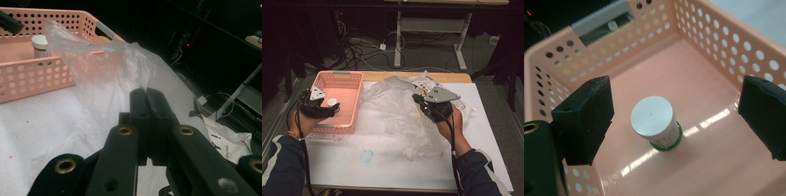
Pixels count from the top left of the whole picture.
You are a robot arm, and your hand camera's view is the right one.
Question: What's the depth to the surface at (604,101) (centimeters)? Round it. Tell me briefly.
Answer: Somewhere near 10 centimetres.

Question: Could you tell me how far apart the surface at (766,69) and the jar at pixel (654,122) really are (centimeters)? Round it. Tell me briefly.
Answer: ~11 centimetres

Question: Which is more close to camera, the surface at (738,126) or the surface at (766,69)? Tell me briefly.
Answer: Should be the surface at (766,69).

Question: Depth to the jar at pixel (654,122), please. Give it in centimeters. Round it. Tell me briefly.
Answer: Estimated at 16 centimetres.

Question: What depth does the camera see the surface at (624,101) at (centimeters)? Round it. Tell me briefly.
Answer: 25 centimetres, roughly.

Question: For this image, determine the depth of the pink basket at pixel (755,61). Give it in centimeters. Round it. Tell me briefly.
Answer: It's 15 centimetres away.

